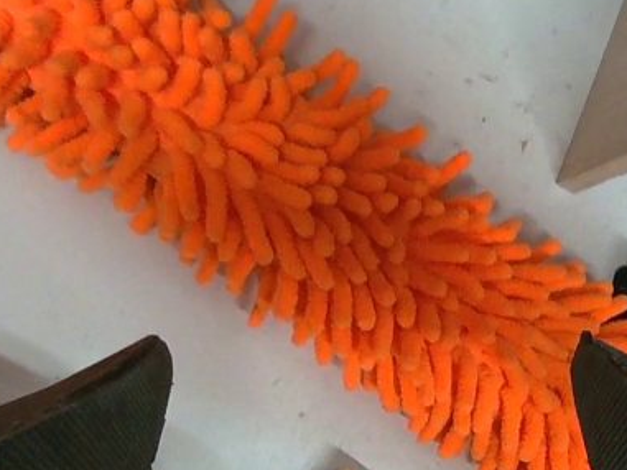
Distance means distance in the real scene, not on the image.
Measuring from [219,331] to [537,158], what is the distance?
16.6cm

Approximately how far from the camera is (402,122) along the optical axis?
28.7cm

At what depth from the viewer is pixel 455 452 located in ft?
0.810

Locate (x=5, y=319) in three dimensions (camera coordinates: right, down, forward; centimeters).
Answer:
(-10.8, 3.0, 23.7)

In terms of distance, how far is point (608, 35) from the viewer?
1.057ft

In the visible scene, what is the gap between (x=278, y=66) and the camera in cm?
23.3

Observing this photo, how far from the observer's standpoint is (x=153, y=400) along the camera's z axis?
0.462ft

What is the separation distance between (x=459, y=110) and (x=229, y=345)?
14.7 centimetres

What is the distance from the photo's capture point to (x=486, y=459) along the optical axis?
0.805 ft

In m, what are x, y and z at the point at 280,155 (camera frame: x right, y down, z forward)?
(-0.011, -0.028, 0.232)

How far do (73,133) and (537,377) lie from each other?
0.621 feet

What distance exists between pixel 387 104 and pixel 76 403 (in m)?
0.212

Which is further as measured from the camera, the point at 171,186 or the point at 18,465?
the point at 171,186

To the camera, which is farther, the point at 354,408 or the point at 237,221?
the point at 354,408

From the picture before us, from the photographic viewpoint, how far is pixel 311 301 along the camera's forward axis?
9.00 inches

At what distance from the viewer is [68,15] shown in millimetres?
228

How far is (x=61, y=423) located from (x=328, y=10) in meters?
0.231

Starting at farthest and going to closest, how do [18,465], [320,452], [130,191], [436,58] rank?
[436,58], [320,452], [130,191], [18,465]

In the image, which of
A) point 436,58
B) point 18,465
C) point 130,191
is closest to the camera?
point 18,465

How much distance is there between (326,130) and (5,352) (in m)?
0.137

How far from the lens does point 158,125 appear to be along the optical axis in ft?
0.741

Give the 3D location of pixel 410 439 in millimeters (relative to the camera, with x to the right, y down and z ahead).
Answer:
(40, 85, 260)

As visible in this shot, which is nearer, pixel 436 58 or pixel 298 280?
pixel 298 280
